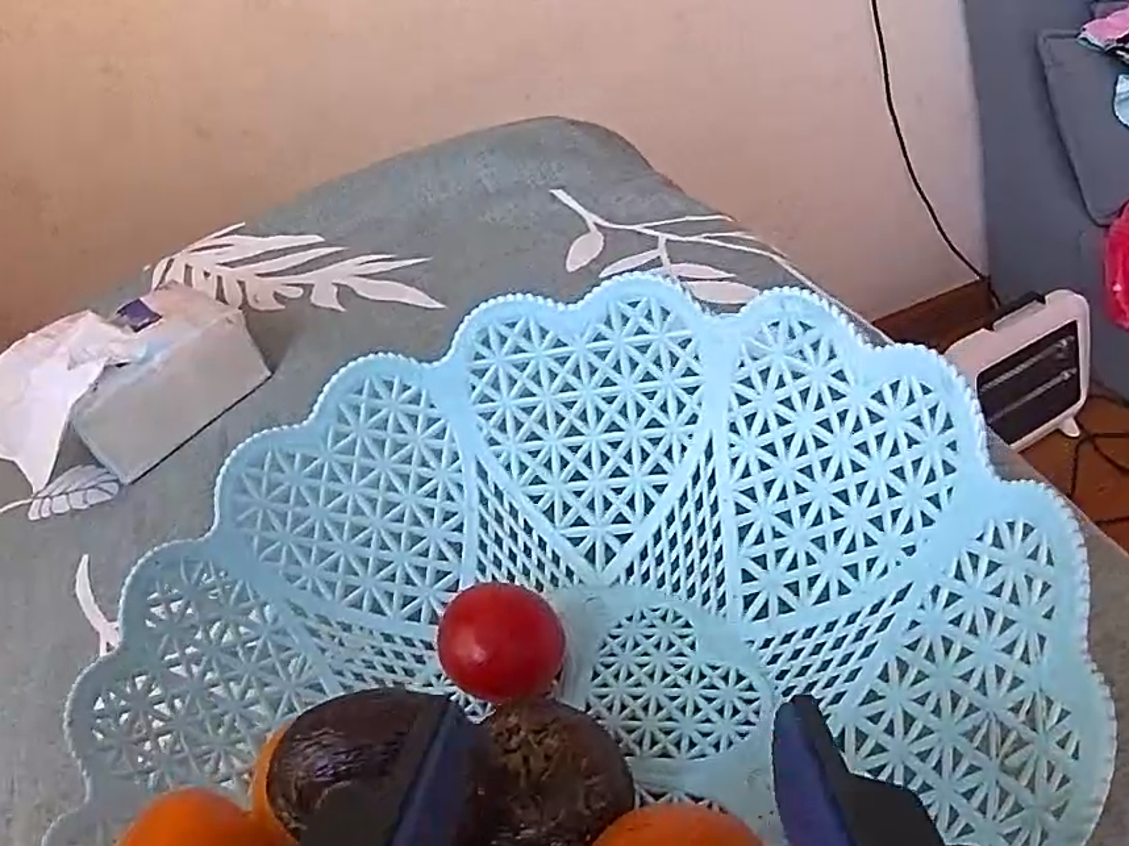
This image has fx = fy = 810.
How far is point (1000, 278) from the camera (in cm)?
139.5
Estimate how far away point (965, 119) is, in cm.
123.6
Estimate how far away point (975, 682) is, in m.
0.131
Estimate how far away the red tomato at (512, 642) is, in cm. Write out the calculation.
Actual size ~ 2.9 cm
Edges: (437, 642), (563, 642)
Size in the image = 563 - 437 = 126 px
Distance from the camera = focal length * actual size / size in the image = 810 * 2.9 / 126 = 18.6 cm
